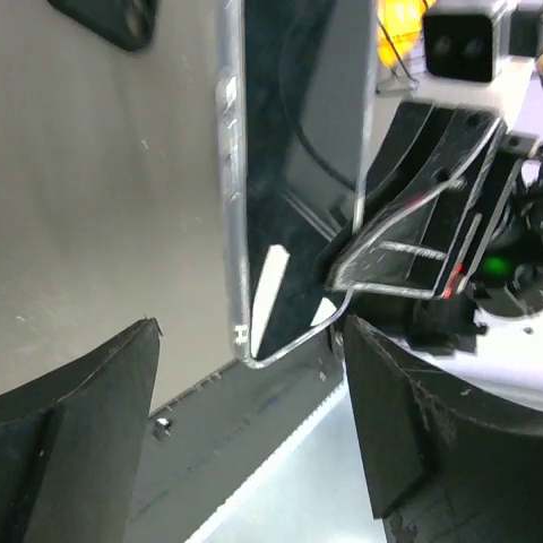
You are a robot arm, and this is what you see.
### Relative to the hand, does the phone @ column 298, row 79 fall on the left or right?
right

### Tell me whether the jaws would still fall short of the phone @ column 298, row 79 once pushed 2 inches along their axis. True or false?
true

